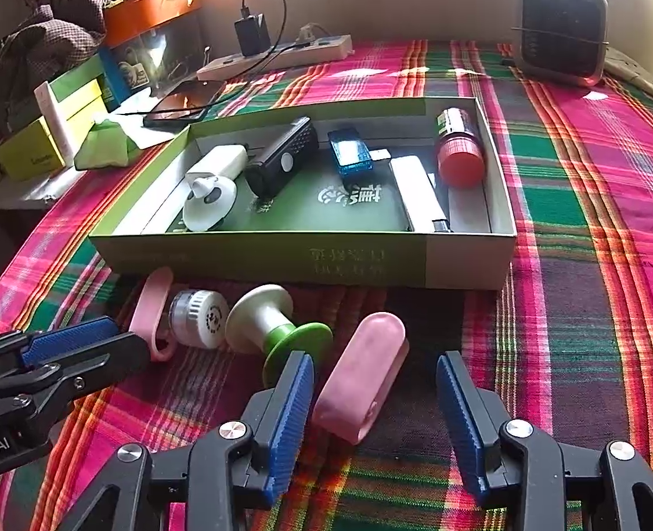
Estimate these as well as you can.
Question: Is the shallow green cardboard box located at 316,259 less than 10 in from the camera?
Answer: Yes.

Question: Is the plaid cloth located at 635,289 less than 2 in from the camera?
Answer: No.

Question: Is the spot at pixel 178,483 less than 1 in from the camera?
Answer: No.

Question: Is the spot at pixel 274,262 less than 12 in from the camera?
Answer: Yes.

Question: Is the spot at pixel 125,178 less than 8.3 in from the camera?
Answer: No.

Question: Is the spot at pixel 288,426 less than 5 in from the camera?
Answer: Yes.

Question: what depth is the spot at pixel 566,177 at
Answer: 7.8 in.

